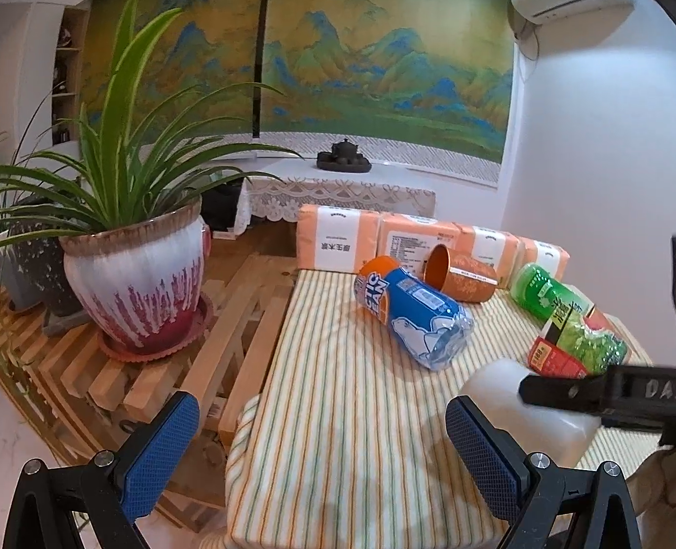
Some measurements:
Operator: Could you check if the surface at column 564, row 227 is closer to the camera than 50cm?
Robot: No
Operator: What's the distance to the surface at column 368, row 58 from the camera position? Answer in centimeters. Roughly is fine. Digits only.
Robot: 137
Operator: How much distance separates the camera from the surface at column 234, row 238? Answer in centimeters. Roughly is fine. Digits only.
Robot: 132
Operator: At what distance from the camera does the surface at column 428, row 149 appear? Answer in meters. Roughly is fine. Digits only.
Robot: 1.61
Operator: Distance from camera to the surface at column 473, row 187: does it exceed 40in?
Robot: Yes
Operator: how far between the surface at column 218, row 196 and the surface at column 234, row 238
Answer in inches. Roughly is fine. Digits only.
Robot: 8
